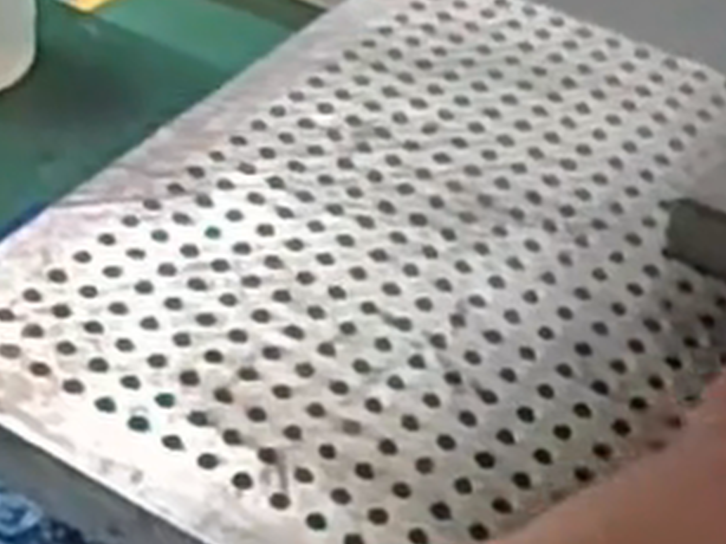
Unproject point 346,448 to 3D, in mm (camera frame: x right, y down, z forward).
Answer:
(-4, 41, 432)

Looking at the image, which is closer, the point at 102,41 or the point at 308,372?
the point at 308,372

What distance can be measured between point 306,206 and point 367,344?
58 millimetres

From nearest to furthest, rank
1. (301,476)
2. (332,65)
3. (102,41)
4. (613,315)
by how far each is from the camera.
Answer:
(301,476), (613,315), (332,65), (102,41)

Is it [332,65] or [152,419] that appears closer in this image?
[152,419]

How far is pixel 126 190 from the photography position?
19.74 inches

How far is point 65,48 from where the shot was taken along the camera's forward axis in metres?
0.965

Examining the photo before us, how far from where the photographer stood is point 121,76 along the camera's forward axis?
0.957m

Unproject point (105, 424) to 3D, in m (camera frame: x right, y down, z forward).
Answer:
(-0.060, 0.036, 0.428)

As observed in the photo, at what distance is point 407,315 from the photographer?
1.548ft

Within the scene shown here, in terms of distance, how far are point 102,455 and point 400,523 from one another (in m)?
0.069

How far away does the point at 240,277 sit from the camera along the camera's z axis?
47.8 cm

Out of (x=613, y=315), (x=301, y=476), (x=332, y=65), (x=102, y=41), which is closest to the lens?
(x=301, y=476)

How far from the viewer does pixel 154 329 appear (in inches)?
18.05

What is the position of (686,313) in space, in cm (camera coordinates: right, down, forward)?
(8.3, 1.0, 48.0)

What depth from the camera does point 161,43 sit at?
0.976 metres

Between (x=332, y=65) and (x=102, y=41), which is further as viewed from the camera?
(x=102, y=41)

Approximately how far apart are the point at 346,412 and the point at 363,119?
4.93 inches

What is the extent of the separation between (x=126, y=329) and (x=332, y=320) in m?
0.052

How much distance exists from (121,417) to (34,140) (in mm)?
510

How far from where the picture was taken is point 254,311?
1.536 feet

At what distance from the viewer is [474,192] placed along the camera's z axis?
1.695 ft

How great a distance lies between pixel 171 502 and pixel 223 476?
0.049ft
